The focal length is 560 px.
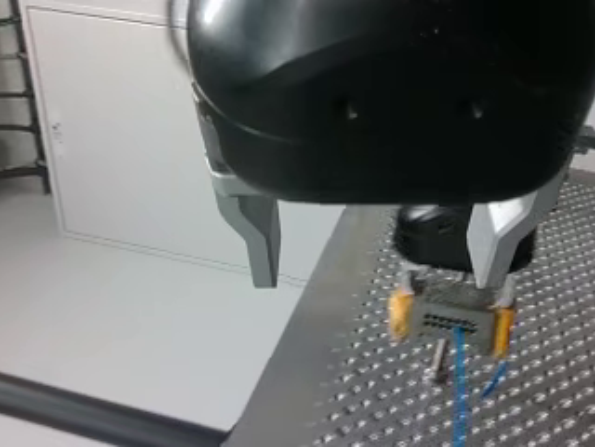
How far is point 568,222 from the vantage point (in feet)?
2.274

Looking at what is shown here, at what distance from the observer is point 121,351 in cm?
145.4

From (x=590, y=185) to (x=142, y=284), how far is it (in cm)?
127.5

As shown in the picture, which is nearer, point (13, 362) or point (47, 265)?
point (13, 362)

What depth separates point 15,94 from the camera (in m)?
1.903

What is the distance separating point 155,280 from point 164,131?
17.41 inches

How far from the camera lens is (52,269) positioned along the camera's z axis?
172.9 cm

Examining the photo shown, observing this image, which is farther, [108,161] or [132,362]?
[108,161]

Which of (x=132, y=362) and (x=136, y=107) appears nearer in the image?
(x=132, y=362)

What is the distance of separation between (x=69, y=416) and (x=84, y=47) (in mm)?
1309

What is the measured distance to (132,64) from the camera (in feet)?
4.972

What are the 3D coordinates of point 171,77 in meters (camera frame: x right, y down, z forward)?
(-0.324, -0.379, 1.504)

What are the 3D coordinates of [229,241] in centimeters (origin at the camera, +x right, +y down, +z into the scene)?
(-20.3, 5.3, 171.1)

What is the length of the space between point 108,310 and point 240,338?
37.8 cm

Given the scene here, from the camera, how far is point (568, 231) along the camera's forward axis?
2.209ft

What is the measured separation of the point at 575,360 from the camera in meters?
0.470

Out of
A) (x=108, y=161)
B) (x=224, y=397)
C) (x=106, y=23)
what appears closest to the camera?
(x=224, y=397)

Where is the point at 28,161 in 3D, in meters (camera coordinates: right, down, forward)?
(-0.929, -0.215, 2.036)

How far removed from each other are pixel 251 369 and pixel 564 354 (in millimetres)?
1039

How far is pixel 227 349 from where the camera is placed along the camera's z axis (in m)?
1.478

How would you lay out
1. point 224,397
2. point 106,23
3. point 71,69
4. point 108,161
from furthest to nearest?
point 108,161, point 71,69, point 106,23, point 224,397

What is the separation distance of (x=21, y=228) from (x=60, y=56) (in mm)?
639

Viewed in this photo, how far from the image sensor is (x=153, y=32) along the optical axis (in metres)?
1.458
